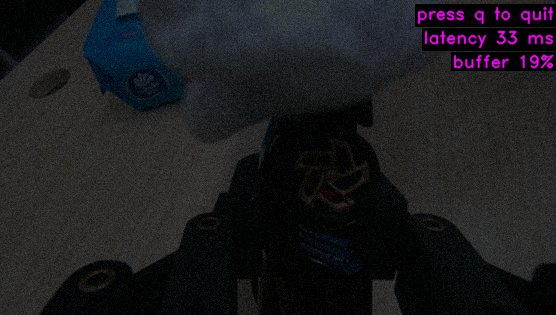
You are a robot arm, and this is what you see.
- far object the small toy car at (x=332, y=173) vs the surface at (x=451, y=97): surface at (x=451, y=97)
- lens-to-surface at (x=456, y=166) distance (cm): 19
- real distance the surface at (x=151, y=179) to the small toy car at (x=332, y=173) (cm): 19
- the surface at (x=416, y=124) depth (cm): 21
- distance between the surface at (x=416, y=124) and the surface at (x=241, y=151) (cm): 14
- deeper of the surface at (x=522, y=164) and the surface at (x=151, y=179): surface at (x=151, y=179)
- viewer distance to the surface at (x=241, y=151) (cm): 23
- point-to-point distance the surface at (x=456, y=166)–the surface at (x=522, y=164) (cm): 4
